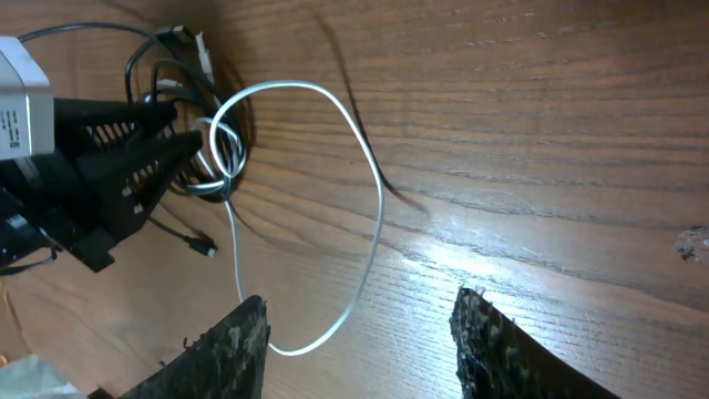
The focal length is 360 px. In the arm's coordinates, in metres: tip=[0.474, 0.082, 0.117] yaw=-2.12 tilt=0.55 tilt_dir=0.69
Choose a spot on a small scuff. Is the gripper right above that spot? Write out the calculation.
Small scuff: pixel (692, 238)
Going straight down, the gripper lands at: (464, 211)
Error right in the picture ≈ 0.095 m
Error up in the picture ≈ 0.003 m
Picture right, in the arm's axes = (cos(yaw), sin(yaw)) = (cos(-2.12), sin(-2.12)) = (-0.522, -0.853)
Picture up, in the arm's axes = (-sin(yaw), cos(yaw)) = (0.853, -0.522)
Move = error right × picture right + error up × picture up = 0.095 × (-0.522, -0.853) + 0.003 × (0.853, -0.522) = (-0.047, -0.083) m
Goal = tip + move = (0.474, 0.082) + (-0.047, -0.083) = (0.427, -0.001) m
Length of the move = √((-0.047)² + (-0.083)²) = 0.095 m
Lined up (within 0.02 m)? 0.095 ≥ 0.02, so no
